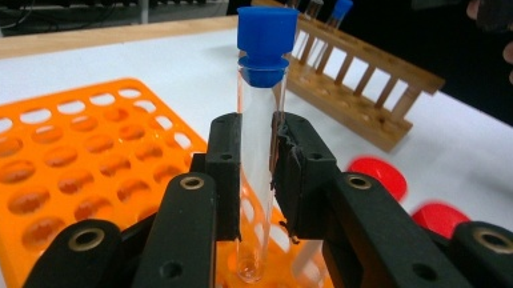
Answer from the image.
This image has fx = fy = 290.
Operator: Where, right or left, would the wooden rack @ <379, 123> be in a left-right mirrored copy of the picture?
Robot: left
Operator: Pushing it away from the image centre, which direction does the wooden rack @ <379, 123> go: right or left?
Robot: right
